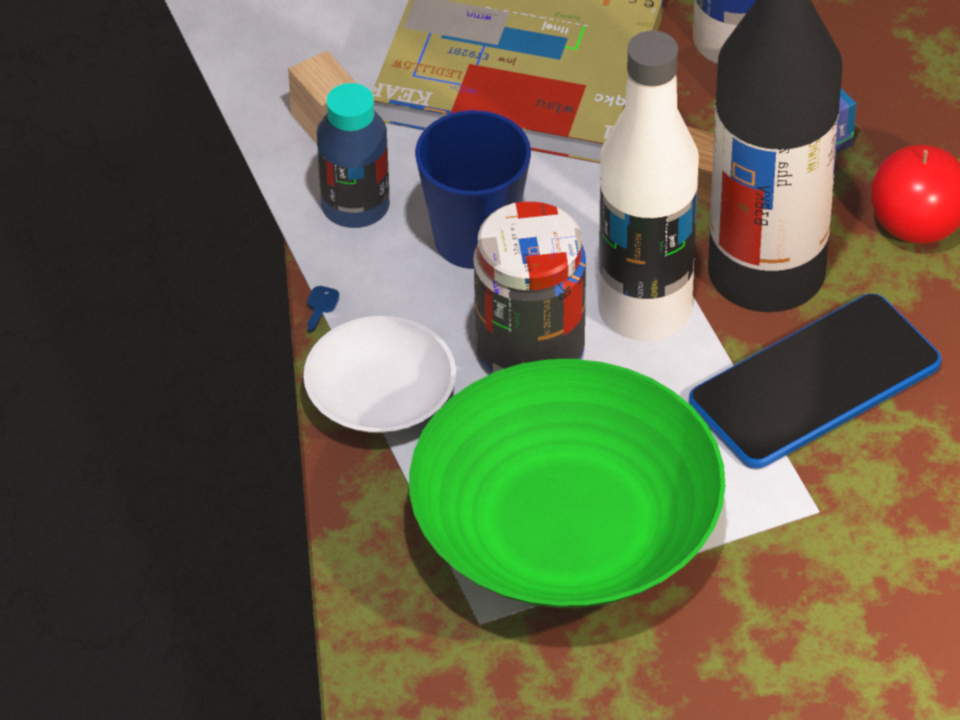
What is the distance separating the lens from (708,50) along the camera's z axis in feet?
8.822

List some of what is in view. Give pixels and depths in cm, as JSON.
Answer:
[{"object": "bowl", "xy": [379, 374], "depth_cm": 251.0}, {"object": "phone", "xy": [814, 380], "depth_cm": 249.7}]

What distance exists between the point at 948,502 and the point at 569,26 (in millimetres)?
455

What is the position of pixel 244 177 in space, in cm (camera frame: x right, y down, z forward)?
(-21.2, -16.4, 360.3)

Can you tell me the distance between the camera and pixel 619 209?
2447 millimetres

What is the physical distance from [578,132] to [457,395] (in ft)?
0.837

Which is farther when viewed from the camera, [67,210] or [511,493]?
[67,210]

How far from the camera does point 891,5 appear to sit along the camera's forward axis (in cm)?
272.7

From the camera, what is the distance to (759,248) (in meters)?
2.503

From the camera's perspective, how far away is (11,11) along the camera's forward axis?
3745 millimetres

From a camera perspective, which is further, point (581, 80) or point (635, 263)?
point (581, 80)

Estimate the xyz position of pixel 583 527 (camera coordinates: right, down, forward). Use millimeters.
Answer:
(63, 102, 2429)

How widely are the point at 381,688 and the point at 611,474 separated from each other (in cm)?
20.9

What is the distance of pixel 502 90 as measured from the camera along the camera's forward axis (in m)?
2.649

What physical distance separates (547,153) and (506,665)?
417 mm

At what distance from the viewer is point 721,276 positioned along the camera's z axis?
2.545 metres

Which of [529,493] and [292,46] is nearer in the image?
[529,493]

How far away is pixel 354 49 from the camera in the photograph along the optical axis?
2.704 m
